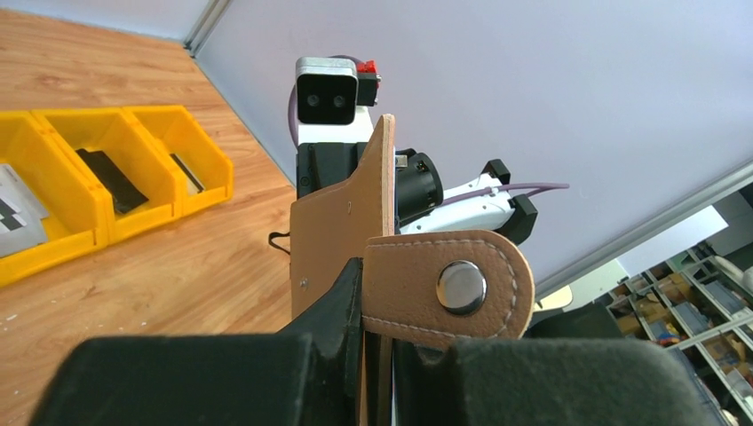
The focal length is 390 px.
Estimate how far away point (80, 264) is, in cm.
47.2
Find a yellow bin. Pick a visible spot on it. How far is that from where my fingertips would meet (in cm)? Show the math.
Where the fingertips would meet: at (381, 264), depth: about 14.9 cm
Yellow bin: at (98, 129), depth: about 55.7 cm
Ahead = object depth - fingertip depth = 55.7 - 14.9 = 40.8 cm
Right of the fingertips: about -41.8 cm
Down from the fingertips: about -14.8 cm
Straight-line distance = sqrt(ahead^2 + right^2 + down^2) = sqrt(40.8^2 + (-41.8)^2 + (-14.8)^2) = 60.3 cm
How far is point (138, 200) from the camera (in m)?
0.581
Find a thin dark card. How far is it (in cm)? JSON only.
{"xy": [129, 199], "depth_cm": 56.9}
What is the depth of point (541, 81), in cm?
76.7
